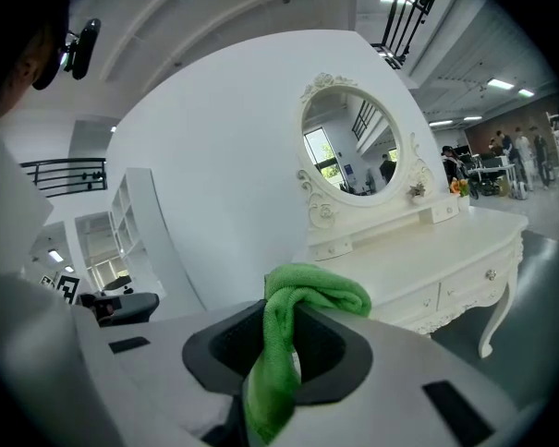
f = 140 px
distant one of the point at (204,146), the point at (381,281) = point at (204,146)
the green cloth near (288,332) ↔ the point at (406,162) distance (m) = 0.81
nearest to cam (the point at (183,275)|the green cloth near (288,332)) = green cloth near (288,332)
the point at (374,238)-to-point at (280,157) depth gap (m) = 0.15
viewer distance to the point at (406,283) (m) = 0.25
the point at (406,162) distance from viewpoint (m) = 0.49
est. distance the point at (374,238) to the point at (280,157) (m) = 0.62
